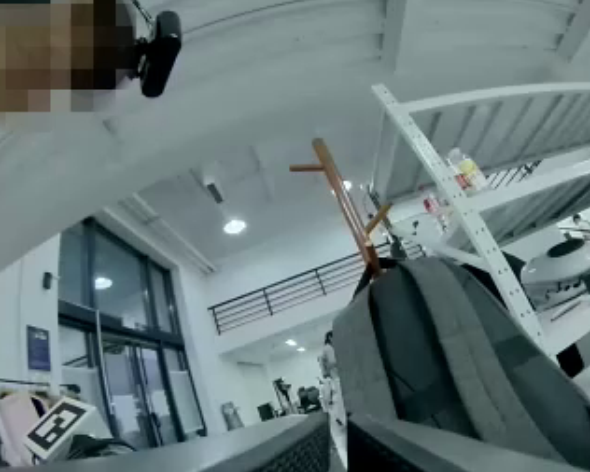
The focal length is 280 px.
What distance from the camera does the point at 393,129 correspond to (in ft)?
3.42

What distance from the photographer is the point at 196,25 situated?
4.557 ft

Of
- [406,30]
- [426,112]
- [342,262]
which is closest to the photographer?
[426,112]

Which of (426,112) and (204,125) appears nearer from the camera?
(426,112)

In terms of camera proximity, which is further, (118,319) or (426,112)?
(118,319)

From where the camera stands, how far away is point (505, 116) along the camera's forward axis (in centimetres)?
106.2

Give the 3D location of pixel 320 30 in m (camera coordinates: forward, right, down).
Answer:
(1.606, 0.126, -1.306)

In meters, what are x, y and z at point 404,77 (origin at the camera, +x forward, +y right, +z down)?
(2.025, 0.834, -1.294)

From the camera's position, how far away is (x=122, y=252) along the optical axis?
514.8 centimetres

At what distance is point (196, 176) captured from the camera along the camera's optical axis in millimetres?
4833

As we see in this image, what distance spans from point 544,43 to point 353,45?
80.20 inches

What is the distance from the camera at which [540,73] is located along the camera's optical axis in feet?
7.15

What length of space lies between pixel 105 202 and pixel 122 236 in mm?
3553

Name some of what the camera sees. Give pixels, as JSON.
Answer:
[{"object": "backpack", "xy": [473, 346]}]

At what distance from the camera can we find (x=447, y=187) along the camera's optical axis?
74.7cm

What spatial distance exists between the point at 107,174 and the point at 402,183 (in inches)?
76.21

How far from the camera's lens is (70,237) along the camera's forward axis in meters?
3.98

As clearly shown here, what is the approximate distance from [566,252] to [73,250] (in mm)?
5635
